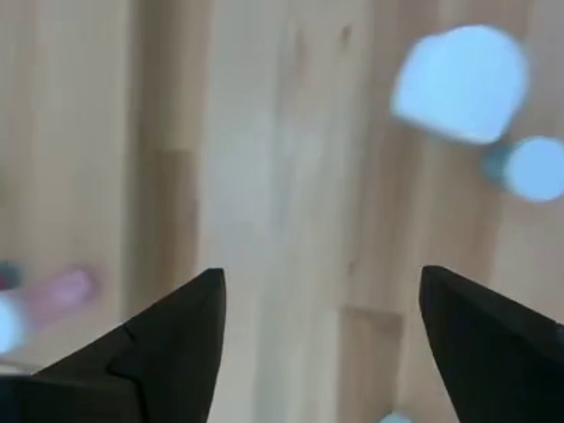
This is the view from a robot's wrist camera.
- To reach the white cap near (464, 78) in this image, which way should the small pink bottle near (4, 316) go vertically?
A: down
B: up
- B
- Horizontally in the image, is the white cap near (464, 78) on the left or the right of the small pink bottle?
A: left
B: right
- B
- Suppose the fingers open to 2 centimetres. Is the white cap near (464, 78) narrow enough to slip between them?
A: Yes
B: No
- B
